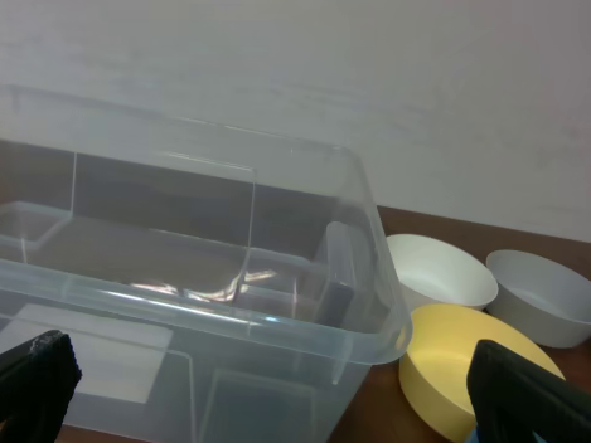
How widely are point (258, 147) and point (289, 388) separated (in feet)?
0.81

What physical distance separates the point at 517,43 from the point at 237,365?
50.3 centimetres

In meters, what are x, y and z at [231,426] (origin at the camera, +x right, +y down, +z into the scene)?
(-0.035, 0.109, 0.216)

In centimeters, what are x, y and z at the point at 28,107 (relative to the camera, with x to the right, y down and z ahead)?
(-25.8, -11.0, 37.4)

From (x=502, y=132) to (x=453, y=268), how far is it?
209 millimetres

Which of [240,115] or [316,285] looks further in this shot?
[240,115]

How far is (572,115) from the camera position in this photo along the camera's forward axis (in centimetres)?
53.0

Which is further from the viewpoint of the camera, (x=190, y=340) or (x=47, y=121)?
(x=47, y=121)

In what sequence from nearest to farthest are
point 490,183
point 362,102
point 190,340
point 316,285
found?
point 190,340 → point 316,285 → point 362,102 → point 490,183

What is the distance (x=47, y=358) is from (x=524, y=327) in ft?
1.42

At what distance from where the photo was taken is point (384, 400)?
31.2 cm

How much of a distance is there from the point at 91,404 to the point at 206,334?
110mm

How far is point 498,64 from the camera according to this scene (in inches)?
19.91

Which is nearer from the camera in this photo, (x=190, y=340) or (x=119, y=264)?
(x=190, y=340)

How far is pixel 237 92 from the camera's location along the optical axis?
0.53 metres

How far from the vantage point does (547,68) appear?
0.51m

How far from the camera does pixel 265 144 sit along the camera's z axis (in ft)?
1.27

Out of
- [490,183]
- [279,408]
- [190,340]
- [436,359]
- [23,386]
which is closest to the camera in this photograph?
[23,386]

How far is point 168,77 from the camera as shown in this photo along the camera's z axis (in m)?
0.53

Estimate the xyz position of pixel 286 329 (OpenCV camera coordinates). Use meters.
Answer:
(-0.004, 0.043, 0.165)

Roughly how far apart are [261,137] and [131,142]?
12.7 cm

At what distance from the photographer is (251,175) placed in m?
0.40

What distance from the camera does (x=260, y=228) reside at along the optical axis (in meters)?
0.43
